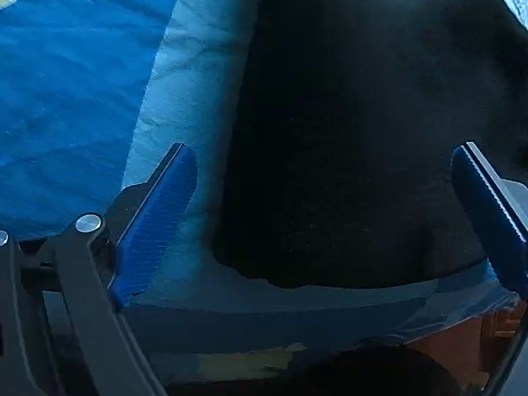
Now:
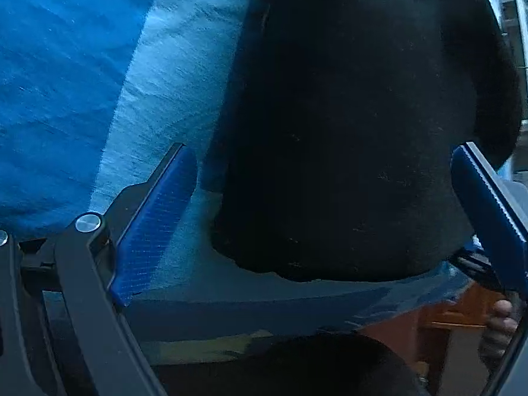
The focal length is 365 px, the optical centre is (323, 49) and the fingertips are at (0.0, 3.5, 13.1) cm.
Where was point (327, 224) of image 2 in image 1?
[331, 233]
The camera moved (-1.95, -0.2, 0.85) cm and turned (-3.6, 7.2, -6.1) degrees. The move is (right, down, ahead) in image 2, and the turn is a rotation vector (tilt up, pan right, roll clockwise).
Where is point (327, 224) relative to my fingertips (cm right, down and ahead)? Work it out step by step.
Match in image 1: (331, 233)
Lens distortion: large, but it mostly cancels out here
Corrected for the turn = (331, 233) rotated by (3.6, -7.2, 6.1) degrees = (267, 204)
Disparity in x = 267 - 327 = -60 px
Pixels from centre = 267 - 323 = -56 px
Depth = (focal length * move right - pixels from centre * move ahead) / disparity = (365 * (-1.95) - (-56) * 0.85) / (-60) = (-711.75 - (-47.6)) / (-60) = -664.15 / (-60) = 11.1 cm
Right of the camera ~ 0.1 cm
Down from the camera ~ 5.8 cm
Offset = (right, down, depth) - fingertips = (0.1, 5.8, 11.1) - (0.0, 3.5, 13.1) = (0.1, 2.3, -2.0) cm
Would the fingertips close on that exact spot? maybe
